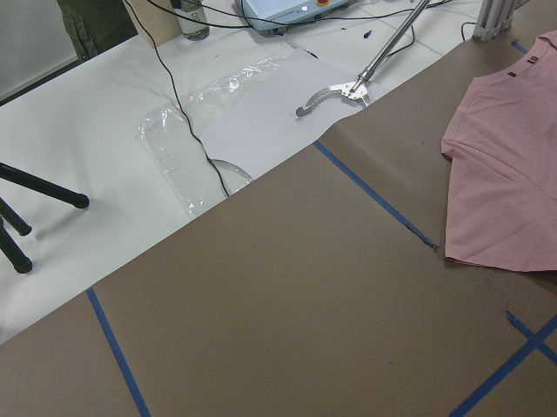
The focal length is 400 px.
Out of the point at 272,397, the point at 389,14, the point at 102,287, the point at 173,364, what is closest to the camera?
the point at 272,397

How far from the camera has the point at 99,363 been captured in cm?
50.7

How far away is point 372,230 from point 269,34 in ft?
2.193

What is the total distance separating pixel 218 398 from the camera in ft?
1.530

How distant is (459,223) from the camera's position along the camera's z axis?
540mm

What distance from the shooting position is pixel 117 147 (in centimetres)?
85.6

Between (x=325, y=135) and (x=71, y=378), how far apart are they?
1.622ft

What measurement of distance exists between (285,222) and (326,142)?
0.158 m

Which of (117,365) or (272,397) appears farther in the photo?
(117,365)

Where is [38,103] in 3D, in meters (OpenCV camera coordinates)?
(-0.581, -0.260, 0.976)

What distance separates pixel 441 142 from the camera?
618mm

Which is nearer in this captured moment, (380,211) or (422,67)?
(380,211)

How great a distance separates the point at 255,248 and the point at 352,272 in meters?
0.137

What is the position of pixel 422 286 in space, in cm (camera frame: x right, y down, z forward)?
(17.8, 9.4, 50.3)

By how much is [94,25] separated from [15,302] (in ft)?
2.960

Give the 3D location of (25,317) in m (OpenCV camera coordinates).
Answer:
(-0.422, 0.178, 0.671)

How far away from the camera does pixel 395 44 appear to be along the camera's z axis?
858 mm

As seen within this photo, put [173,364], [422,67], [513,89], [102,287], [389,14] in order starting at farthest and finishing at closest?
[389,14] > [422,67] > [513,89] > [102,287] > [173,364]

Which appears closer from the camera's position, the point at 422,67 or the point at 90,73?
the point at 422,67

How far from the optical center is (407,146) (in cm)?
62.2

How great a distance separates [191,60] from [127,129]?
0.251 m

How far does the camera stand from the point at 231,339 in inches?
19.73

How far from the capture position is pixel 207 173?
781mm
